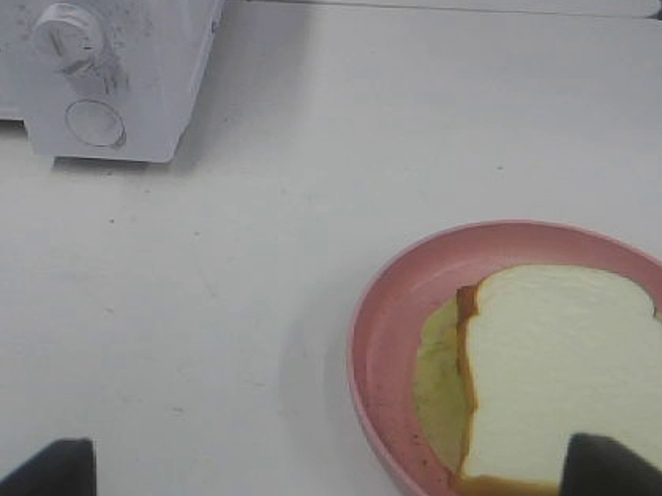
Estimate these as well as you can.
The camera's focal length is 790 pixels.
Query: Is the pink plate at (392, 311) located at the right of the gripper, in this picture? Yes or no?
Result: yes
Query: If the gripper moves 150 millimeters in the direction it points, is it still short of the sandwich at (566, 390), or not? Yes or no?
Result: yes
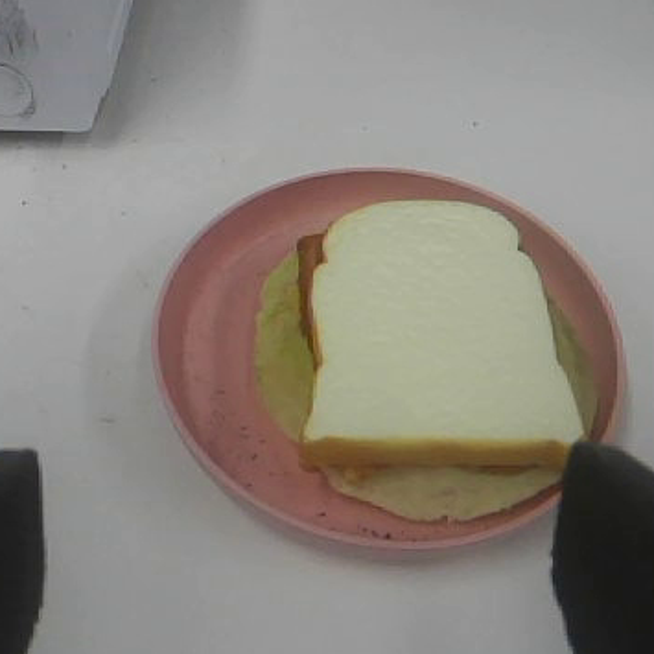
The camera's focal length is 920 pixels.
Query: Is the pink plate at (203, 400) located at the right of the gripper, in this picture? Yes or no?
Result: no
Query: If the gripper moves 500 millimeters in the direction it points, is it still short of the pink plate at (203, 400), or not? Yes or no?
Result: no
